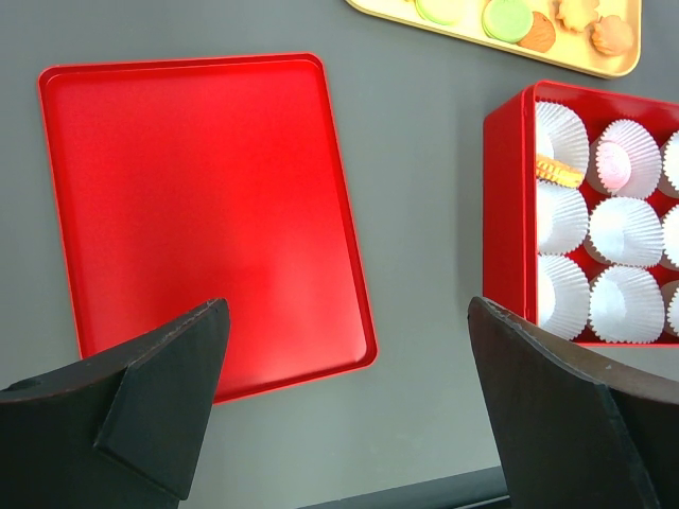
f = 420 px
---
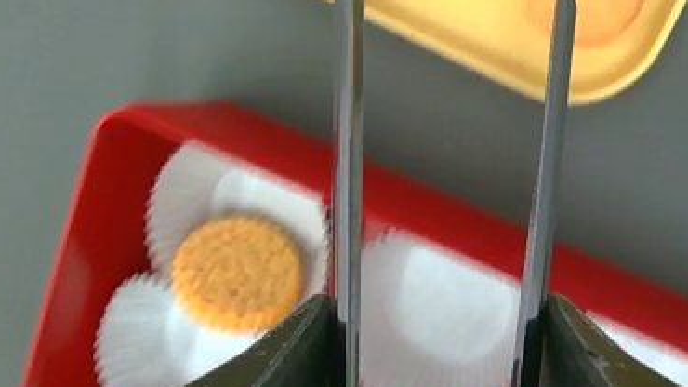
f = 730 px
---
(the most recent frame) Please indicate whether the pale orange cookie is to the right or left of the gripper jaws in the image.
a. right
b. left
b
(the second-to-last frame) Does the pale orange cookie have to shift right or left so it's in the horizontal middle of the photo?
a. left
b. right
a
